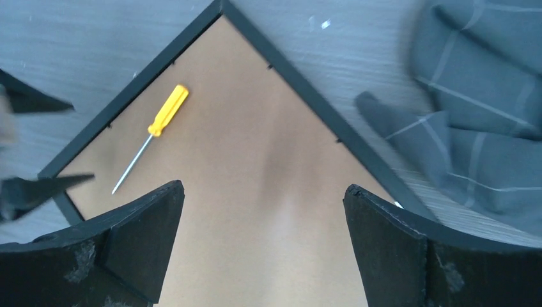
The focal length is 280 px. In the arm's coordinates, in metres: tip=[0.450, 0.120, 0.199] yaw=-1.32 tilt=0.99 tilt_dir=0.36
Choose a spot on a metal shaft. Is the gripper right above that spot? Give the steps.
Metal shaft: pixel (147, 142)
Where the gripper would land: (288, 189)
Offset right in the picture ≈ -0.177 m
Offset up in the picture ≈ 0.060 m
Picture right, in the arm's axes = (cos(yaw), sin(yaw)) = (cos(-1.32), sin(-1.32)) = (0.248, -0.969)
Picture up, in the arm's axes = (-sin(yaw), cos(yaw)) = (0.969, 0.248)
Move = offset right × picture right + offset up × picture up = -0.177 × (0.248, -0.969) + 0.060 × (0.969, 0.248) = (0.014, 0.186) m
New position = tip + move = (0.450, 0.120) + (0.014, 0.186) = (0.464, 0.306) m
Length of the move = √(0.014² + 0.186²) = 0.187 m
Lined up (within 0.02 m)? 0.187 ≥ 0.02, so no
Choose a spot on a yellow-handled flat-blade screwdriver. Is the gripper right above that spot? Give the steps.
Yellow-handled flat-blade screwdriver: pixel (179, 94)
Where the gripper would land: (288, 189)
Offset right in the picture ≈ -0.130 m
Offset up in the picture ≈ 0.115 m
Picture right, in the arm's axes = (cos(yaw), sin(yaw)) = (cos(-1.32), sin(-1.32)) = (0.248, -0.969)
Picture up, in the arm's axes = (-sin(yaw), cos(yaw)) = (0.969, 0.248)
Move = offset right × picture right + offset up × picture up = -0.130 × (0.248, -0.969) + 0.115 × (0.969, 0.248) = (0.079, 0.154) m
New position = tip + move = (0.450, 0.120) + (0.079, 0.154) = (0.529, 0.274) m
Length of the move = √(0.079² + 0.154²) = 0.173 m
Lined up (within 0.02 m)? 0.173 ≥ 0.02, so no
